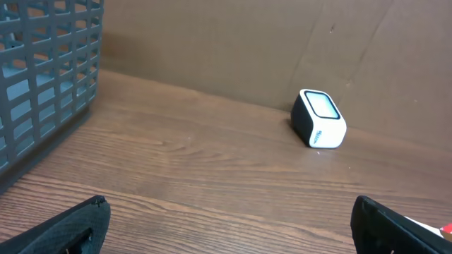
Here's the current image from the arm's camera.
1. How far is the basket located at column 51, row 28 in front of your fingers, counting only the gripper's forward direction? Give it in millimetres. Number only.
185
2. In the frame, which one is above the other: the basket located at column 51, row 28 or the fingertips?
the basket located at column 51, row 28
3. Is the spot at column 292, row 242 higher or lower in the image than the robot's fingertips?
lower
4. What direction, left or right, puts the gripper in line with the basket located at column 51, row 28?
left
